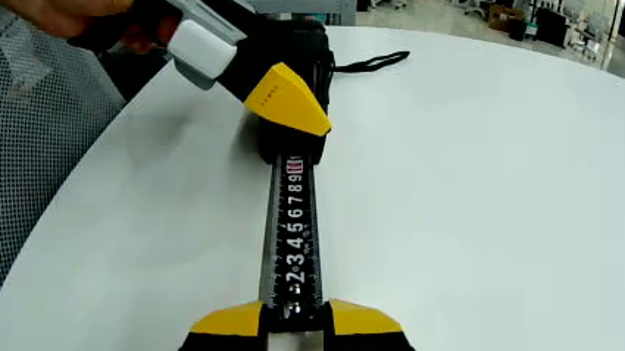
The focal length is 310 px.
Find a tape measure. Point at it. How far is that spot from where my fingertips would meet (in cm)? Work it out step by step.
Where the fingertips would meet: pixel (308, 298), depth ≈ 12.5 cm
Tape measure: pixel (291, 292), depth ≈ 11.9 cm
Ahead = object depth - fingertip depth = 11.9 - 12.5 = -0.6 cm
Right of the fingertips ≈ -0.7 cm
Down from the fingertips ≈ -0.6 cm
Total distance = √(ahead² + right² + down²) = √((-0.6)² + (-0.7)² + (-0.6)²) = 1.1 cm
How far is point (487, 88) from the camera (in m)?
0.312
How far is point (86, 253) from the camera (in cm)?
14.8
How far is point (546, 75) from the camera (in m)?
0.371
